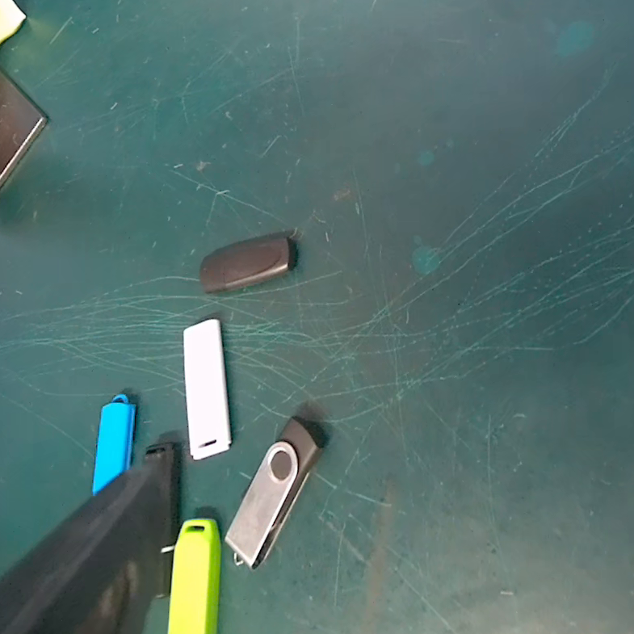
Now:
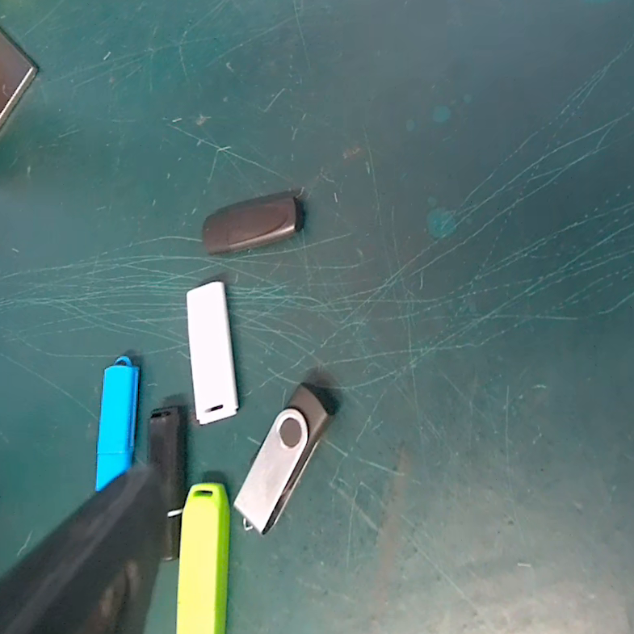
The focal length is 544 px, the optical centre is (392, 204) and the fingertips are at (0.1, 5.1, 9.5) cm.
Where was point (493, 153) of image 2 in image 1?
[473, 194]
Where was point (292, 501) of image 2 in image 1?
[282, 535]
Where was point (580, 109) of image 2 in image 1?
[553, 152]
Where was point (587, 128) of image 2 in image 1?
[560, 169]
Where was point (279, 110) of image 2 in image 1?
[274, 155]
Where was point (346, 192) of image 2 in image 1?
[336, 232]
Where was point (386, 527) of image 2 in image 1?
[373, 559]
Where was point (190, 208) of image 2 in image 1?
[188, 249]
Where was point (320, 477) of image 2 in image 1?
[309, 511]
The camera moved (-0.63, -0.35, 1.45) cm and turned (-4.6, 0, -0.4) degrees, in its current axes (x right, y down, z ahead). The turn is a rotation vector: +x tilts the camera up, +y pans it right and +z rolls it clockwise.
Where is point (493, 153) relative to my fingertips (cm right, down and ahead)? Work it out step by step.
Same point in image 1: (473, 194)
Lens distortion: small
With the camera's turn undone = (473, 194) rotated by (4.6, 0, 0.4) degrees = (474, 151)
Disparity in x = 474 - 493 = -19 px
Pixels from centre = 474 - 392 = 82 px
Depth = (focal length * move right - pixels from centre * move ahead) / disparity = (544 * (-0.63) - 82 * 1.45) / (-19) = (-342.72 - 118.9) / (-19) = -461.62 / (-19) = 24.3 cm
Right of the camera ≈ 4.5 cm
Down from the camera ≈ -2.1 cm
From the fingertips = (right, down, depth) - fingertips = (4.5, -2.1, 24.3) - (0.1, 5.1, 9.5) = (4.4, -7.2, 14.8) cm
Between the fingers? no
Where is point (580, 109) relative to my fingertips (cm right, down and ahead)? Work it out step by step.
Same point in image 1: (553, 152)
Lens distortion: small
With the camera's turn undone = (553, 152) rotated by (4.6, 0, 0.4) degrees = (555, 109)
Disparity in x = 555 - 580 = -25 px
Pixels from centre = 555 - 392 = 163 px
Depth = (focal length * move right - pixels from centre * move ahead) / disparity = (544 * (-0.63) - 163 * 1.45) / (-25) = (-342.72 - 236.35) / (-25) = -579.07 / (-25) = 23.2 cm
Right of the camera ≈ 8.0 cm
Down from the camera ≈ -3.8 cm
From the fingertips = (right, down, depth) - fingertips = (8.0, -3.8, 23.2) - (0.1, 5.1, 9.5) = (7.9, -8.9, 13.7) cm
Between the fingers? no
